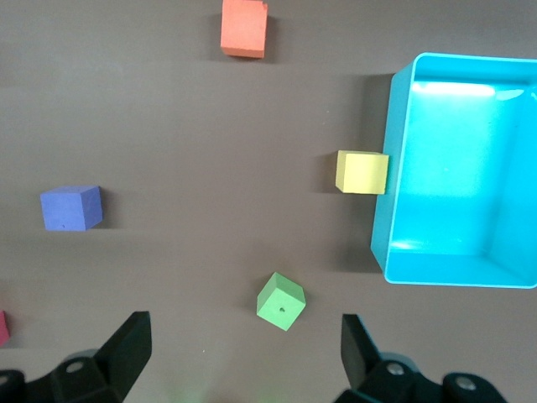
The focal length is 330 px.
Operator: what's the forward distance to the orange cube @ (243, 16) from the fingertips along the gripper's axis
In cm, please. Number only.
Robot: 30.6
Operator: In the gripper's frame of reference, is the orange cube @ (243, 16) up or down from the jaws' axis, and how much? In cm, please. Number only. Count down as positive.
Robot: -27.8
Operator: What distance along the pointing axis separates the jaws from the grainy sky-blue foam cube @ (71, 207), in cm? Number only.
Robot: 33.7
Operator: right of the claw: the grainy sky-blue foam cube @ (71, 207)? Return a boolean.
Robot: false
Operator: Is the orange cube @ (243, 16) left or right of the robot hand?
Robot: left
